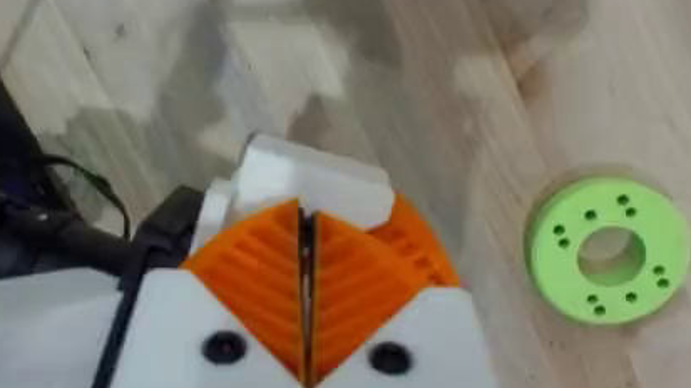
Question: Estimate how far the point at [477, 256] lies from the point at [159, 134] in the physical scene. (in centimetres) Digits only.
Answer: 21.7

Question: Is the separation between the point at [159, 134] and the camera under 22 cm?
Answer: no

Question: How far from the camera would you say the point at [193, 164] is (centimetres)? Digits only.
Answer: 38.8

Question: So how far away from us is the point at [576, 333] in this picture (centimetres)? Digits only.
Answer: 40.7

Question: The point at [119, 141]: less than 82 cm from camera?
Answer: yes

Question: What is the depth value of the point at [291, 69] (centimetres)? Digits only.
Answer: 37.0

